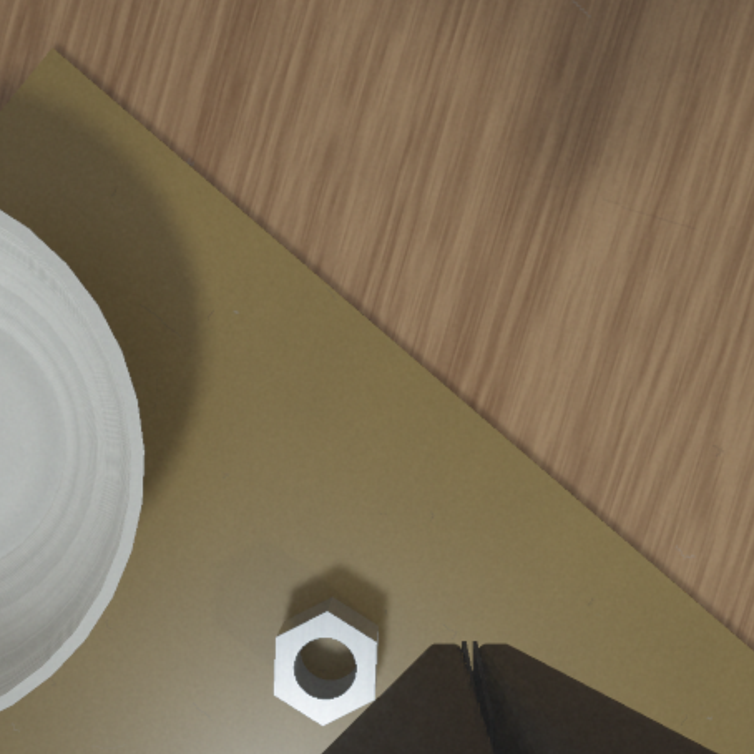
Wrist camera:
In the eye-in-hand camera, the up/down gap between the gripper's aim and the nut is 48mm down.
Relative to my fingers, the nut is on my left.
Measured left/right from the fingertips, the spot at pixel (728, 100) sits 76mm to the right.
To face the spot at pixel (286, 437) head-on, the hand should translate 40mm to the left and 17mm up.
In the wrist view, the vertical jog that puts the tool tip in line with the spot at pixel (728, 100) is 105mm up.
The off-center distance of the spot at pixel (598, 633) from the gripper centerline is 43mm to the right.
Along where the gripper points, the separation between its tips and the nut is 107mm.
